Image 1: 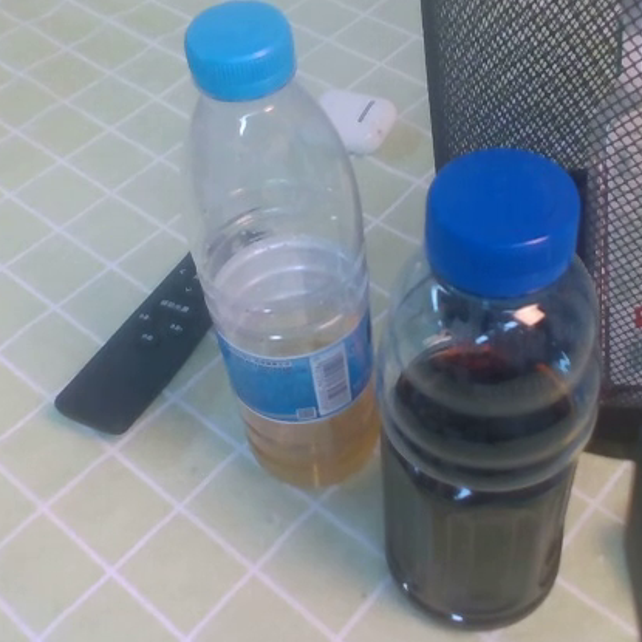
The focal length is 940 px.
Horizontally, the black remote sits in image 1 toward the left.
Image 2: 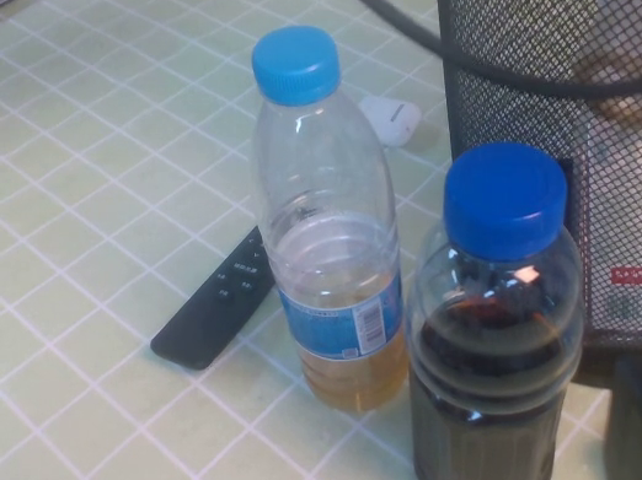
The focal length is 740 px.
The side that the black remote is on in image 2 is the left.
